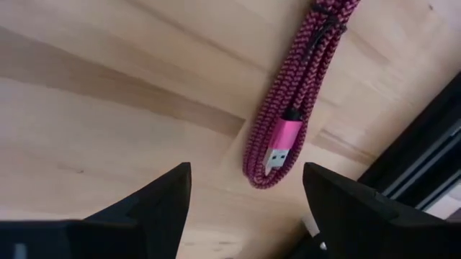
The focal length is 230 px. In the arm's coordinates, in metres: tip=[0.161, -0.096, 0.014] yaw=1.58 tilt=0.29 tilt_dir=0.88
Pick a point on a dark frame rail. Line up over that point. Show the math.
Dark frame rail: at (424, 155)
Going straight down, the gripper lands at: (233, 133)
Offset right in the picture ≈ 0.146 m
Offset up in the picture ≈ -0.031 m
Picture right, in the arm's axes = (cos(yaw), sin(yaw)) = (cos(1.58), sin(1.58)) = (-0.009, 1.000)
Picture up, in the arm's axes = (-sin(yaw), cos(yaw)) = (-1.000, -0.009)
Move = offset right × picture right + offset up × picture up = 0.146 × (-0.009, 1.000) + (-0.031) × (-1.000, -0.009) = (0.030, 0.146) m
Target = tip + move = (0.161, -0.096) + (0.030, 0.146) = (0.191, 0.050) m
Length of the move = √(0.030² + 0.146²) = 0.149 m
Lined up to begin with (within 0.02 m)? 0.149 ≥ 0.02, so no
